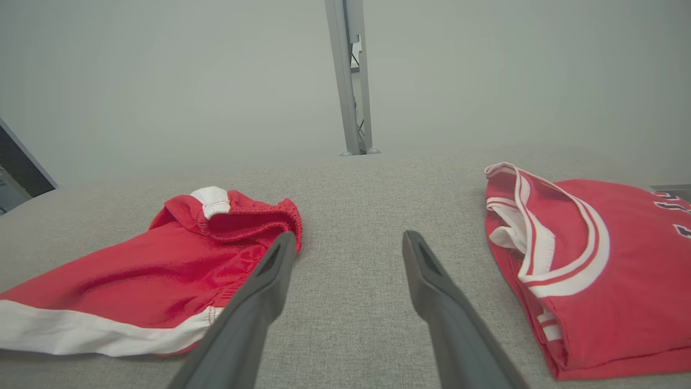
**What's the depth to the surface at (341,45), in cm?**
59.5 cm or so.

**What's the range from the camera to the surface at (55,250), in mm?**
The depth is 324 mm.

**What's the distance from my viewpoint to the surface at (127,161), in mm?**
Roughly 804 mm from the viewpoint.

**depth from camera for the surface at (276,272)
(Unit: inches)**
It's roughly 3.3 in from the lens.

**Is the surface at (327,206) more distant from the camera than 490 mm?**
No.

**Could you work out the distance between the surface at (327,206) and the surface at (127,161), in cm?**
Looks like 82.0 cm.

